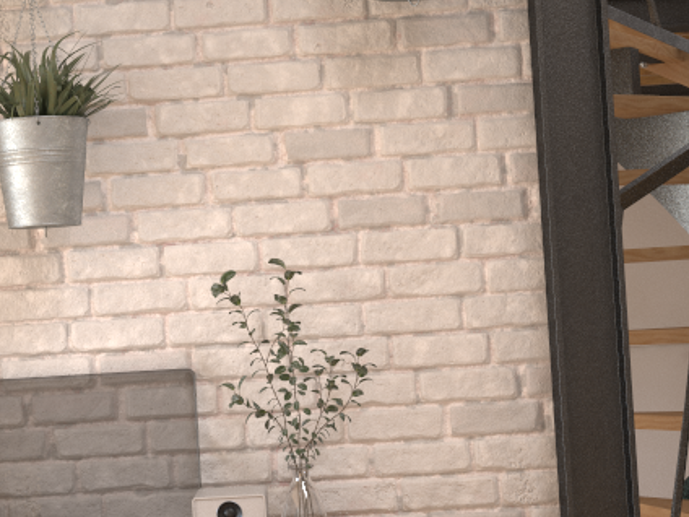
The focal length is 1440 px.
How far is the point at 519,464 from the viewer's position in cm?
292

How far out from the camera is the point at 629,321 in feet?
25.2

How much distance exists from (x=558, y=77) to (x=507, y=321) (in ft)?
1.62

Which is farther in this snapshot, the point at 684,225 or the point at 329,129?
the point at 684,225

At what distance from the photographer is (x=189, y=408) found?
289 cm

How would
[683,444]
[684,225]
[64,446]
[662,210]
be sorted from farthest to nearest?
[662,210]
[684,225]
[683,444]
[64,446]

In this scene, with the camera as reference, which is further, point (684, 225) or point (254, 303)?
point (684, 225)

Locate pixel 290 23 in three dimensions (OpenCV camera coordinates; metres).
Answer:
(-0.11, -0.48, 2.92)

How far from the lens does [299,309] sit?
2.91 m

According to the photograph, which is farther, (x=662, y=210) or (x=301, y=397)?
(x=662, y=210)

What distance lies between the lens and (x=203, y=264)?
2906 mm

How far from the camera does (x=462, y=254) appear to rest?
2919 millimetres

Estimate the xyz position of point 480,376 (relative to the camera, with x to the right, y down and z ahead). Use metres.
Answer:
(0.27, 0.24, 2.92)

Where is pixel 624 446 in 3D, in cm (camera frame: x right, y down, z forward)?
(55, 37, 287)

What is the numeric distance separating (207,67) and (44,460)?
86 centimetres

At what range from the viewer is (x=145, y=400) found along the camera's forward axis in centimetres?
289

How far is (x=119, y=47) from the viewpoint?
2908 millimetres

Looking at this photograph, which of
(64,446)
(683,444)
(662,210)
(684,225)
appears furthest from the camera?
(662,210)

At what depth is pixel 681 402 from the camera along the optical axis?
25.2 ft

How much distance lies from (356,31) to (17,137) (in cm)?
73

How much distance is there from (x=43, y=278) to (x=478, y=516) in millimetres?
1002

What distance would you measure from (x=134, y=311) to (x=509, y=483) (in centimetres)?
83

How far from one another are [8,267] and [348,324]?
701 millimetres
